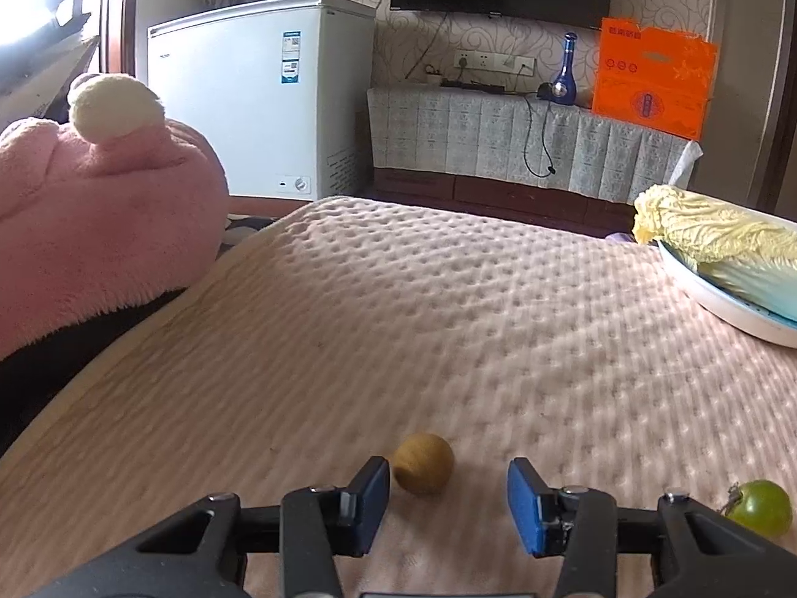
<question>Ignoring the half of the frame that the green fruit at (761, 507) is in, which half remains to look at, right or left?</question>
<answer>left</answer>
<question>If the photo is revealed on screen with an upward wipe, which of the green fruit at (761, 507) or the pink plush toy shows up first?</question>
<answer>the green fruit</answer>
<question>Looking from the camera, should the label 'the green fruit at (761, 507) is on the right of the small brown round fruit at (423, 472)' be rejected?</question>
<answer>no</answer>
<question>Treating the picture as a map oriented with north at the top, which is further south: the pink plush toy or the green fruit at (761, 507)?</question>
<answer>the green fruit</answer>
<question>Trimming a strip off just one side edge, which side, left or right, would you crop to cut out the small brown round fruit at (423, 472) but keep the pink plush toy?</question>
<answer>right</answer>
<question>From the point of view of a person staring straight into this camera, is the pink plush toy toward their left or right?</question>
<answer>right</answer>
